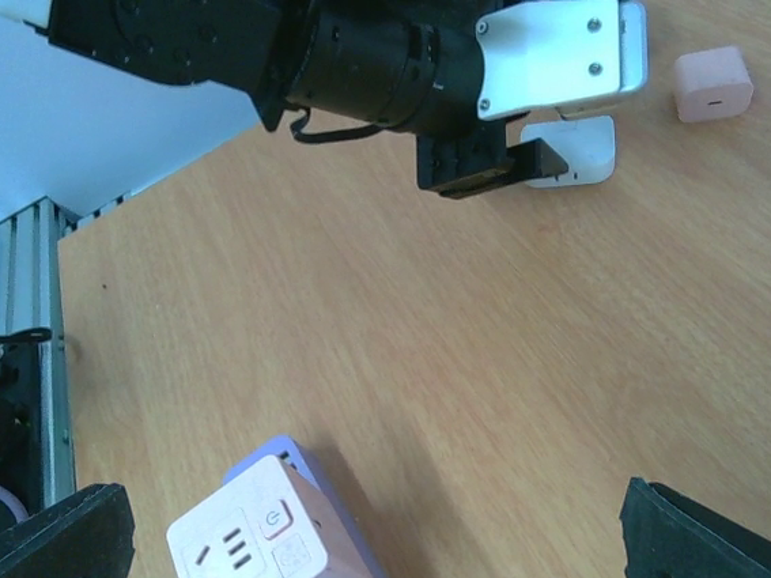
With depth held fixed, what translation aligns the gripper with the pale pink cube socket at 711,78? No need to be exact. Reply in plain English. Approximately 226 mm to the right and 65 mm up.
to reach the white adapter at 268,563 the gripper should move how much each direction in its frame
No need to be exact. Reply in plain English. The fingertips need to go 41 mm to the left, 103 mm down and 75 mm forward.
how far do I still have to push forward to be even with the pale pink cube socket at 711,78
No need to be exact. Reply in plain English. About 324 mm.
